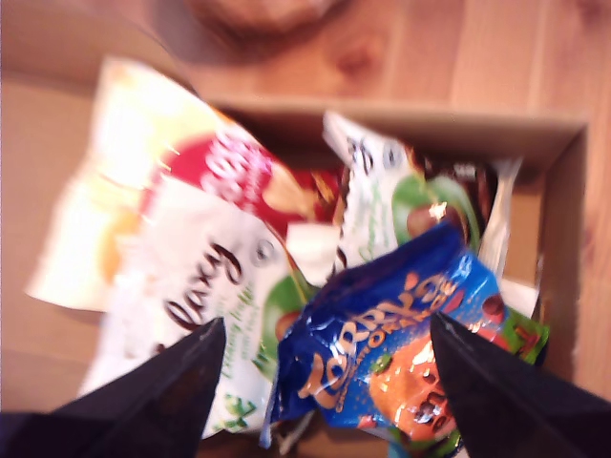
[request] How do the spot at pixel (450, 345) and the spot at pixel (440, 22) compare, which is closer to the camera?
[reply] The spot at pixel (450, 345)
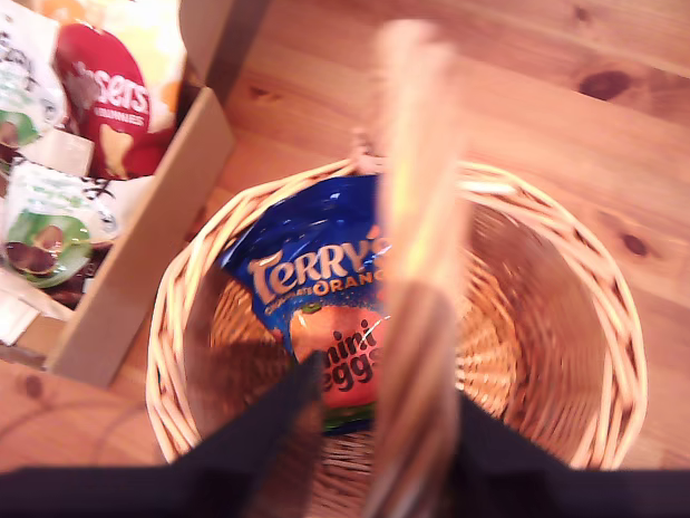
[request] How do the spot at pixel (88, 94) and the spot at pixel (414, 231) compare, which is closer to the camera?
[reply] The spot at pixel (414, 231)
